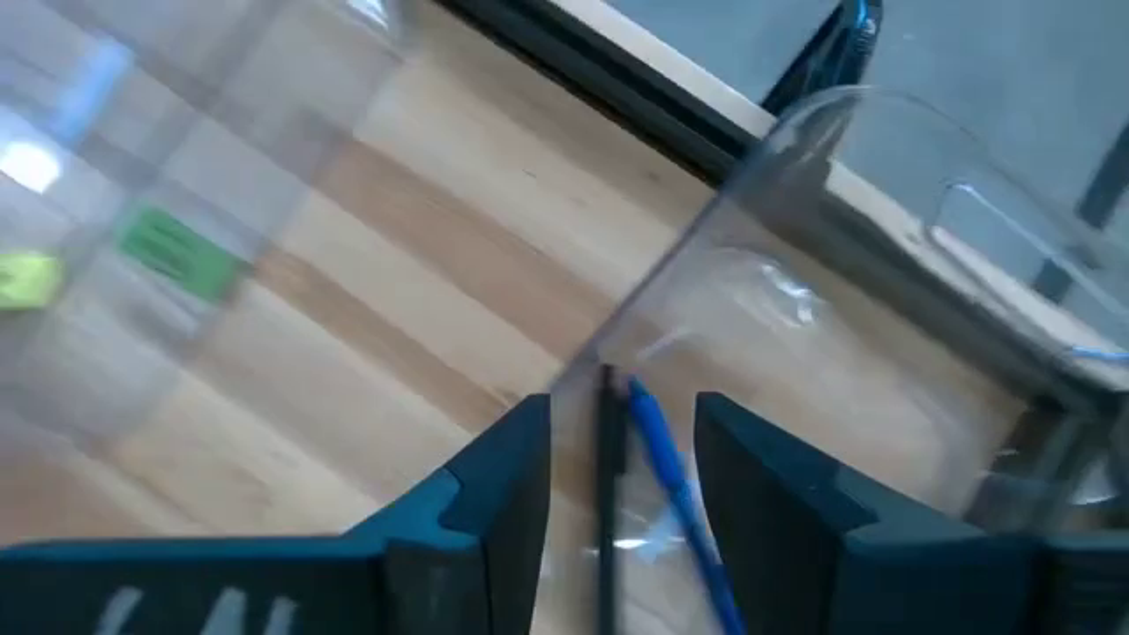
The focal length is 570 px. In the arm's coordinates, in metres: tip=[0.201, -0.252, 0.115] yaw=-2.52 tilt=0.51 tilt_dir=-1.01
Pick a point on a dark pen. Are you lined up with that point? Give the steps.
Dark pen: pixel (607, 477)
Going straight down, the gripper lands at: (590, 408)
Gap right in the picture ≈ 0.007 m
Gap up in the picture ≈ -0.027 m
Picture right, in the arm's axes = (cos(yaw), sin(yaw)) = (cos(-2.52), sin(-2.52)) = (-0.813, -0.582)
Picture up, in the arm's axes = (-sin(yaw), cos(yaw)) = (0.582, -0.813)
Move = gap right * picture right + gap up * picture up = 0.007 * (-0.813, -0.582) + (-0.027) * (0.582, -0.813) = (-0.021, 0.018) m
Goal = tip + move = (0.201, -0.252) + (-0.021, 0.018) = (0.180, -0.234) m
Length of the move = sqrt((-0.021)^2 + 0.018^2) = 0.028 m
Lined up (within 0.02 m)? 0.028 >= 0.02, so no
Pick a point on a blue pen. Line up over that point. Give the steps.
Blue pen: pixel (680, 503)
Going straight down, the gripper lands at: (590, 408)
Gap right in the picture ≈ 0.036 m
Gap up in the picture ≈ -0.037 m
Picture right, in the arm's axes = (cos(yaw), sin(yaw)) = (cos(-2.52), sin(-2.52)) = (-0.813, -0.582)
Picture up, in the arm's axes = (-sin(yaw), cos(yaw)) = (0.582, -0.813)
Move = gap right * picture right + gap up * picture up = 0.036 * (-0.813, -0.582) + (-0.037) * (0.582, -0.813) = (-0.051, 0.009) m
Goal = tip + move = (0.201, -0.252) + (-0.051, 0.009) = (0.150, -0.243) m
Length of the move = sqrt((-0.051)^2 + 0.009^2) = 0.052 m
Lined up before the move (within 0.02 m)? 0.052 >= 0.02, so no
